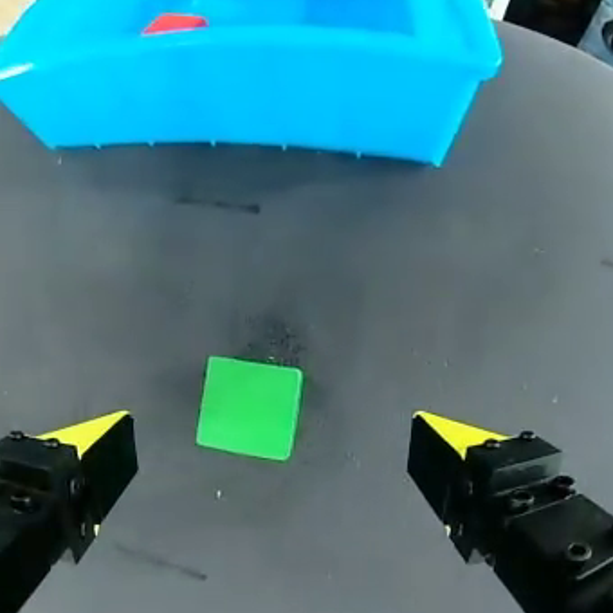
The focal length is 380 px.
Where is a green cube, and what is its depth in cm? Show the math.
Location: (247, 415)
Edge pixels: (203, 401), (296, 415)
Size in pixels = √((296 - 203)² + (415 - 401)²) = 94 px
Real size ≈ 2.8 cm
Depth = focal length × real size / size in pixels = 380 × 2.8 / 94 = 11.3 cm
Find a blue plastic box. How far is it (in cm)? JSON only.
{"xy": [348, 40], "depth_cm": 10.0}
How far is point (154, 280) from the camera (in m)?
0.153
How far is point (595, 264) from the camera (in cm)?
13.8
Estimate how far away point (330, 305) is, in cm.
14.4
